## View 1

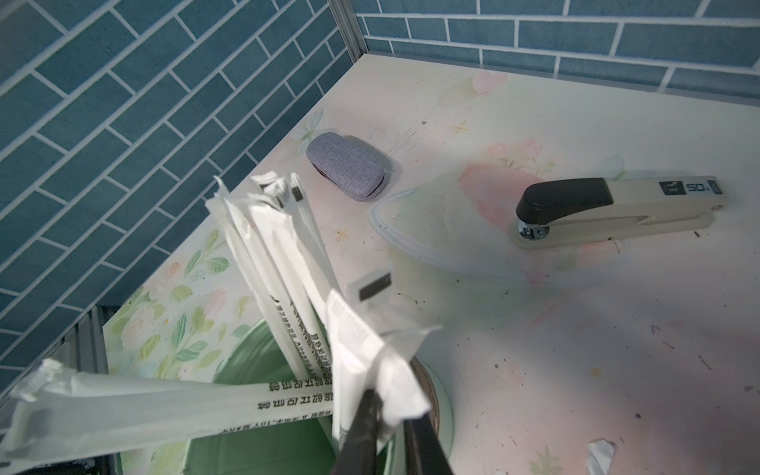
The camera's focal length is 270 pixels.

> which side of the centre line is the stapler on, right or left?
right
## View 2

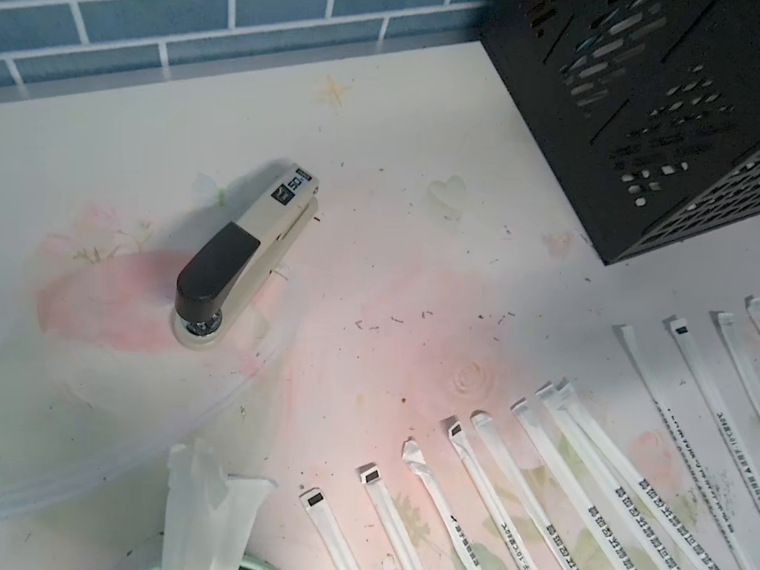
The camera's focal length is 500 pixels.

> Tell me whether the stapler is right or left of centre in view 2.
left
